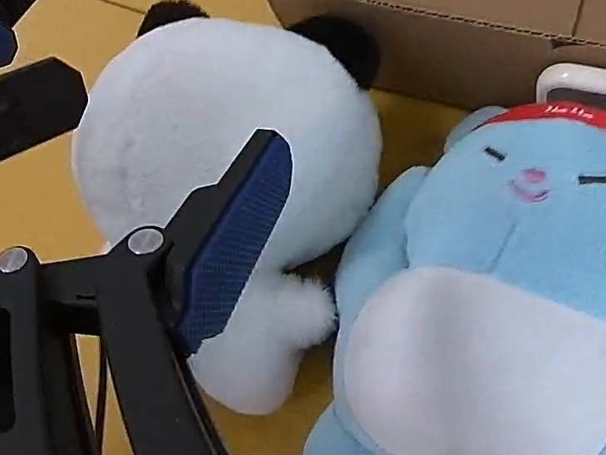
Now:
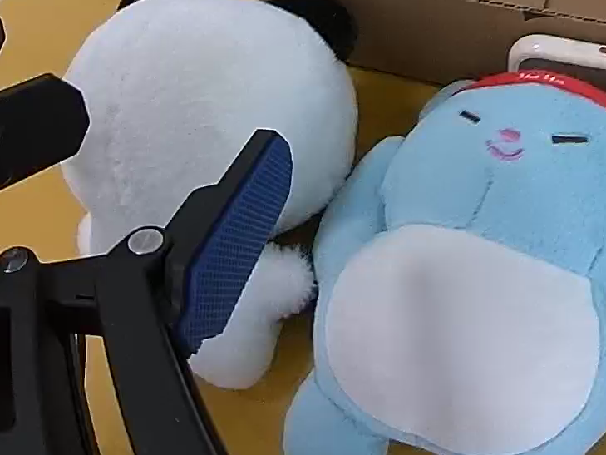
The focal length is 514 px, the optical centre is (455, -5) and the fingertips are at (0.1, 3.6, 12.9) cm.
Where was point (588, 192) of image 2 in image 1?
out of view
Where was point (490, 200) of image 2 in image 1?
[512, 244]
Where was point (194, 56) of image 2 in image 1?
[214, 87]
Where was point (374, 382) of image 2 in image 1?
[389, 415]
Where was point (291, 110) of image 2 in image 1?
[312, 141]
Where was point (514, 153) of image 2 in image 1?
[538, 195]
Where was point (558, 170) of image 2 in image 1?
[583, 212]
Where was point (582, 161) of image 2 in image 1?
out of view
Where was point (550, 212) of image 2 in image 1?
[575, 256]
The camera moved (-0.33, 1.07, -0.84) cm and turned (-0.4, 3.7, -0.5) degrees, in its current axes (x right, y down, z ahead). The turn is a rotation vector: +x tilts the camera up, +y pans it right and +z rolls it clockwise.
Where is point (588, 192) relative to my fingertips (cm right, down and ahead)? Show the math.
Match in image 1: out of view, so can't triangulate
Depth by eye: about 16.0 cm
Right of the camera: about 4.5 cm
Down from the camera: about 6.6 cm
Offset = (right, down, depth) - fingertips = (4.5, 6.6, 16.0) - (0.1, 3.6, 12.9) = (4.4, 3.0, 3.1) cm
Would closing now pinch that exact spot? no
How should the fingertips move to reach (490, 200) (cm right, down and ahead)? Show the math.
Match in image 1: (512, 244)
Lens distortion: too large to triangulate
Depth by eye: about 16.0 cm
Right of the camera: about 1.1 cm
Down from the camera: about 6.8 cm
Offset = (right, down, depth) - fingertips = (1.1, 6.8, 16.0) - (0.1, 3.6, 12.9) = (1.0, 3.2, 3.1) cm
Would closing now pinch that exact spot? no
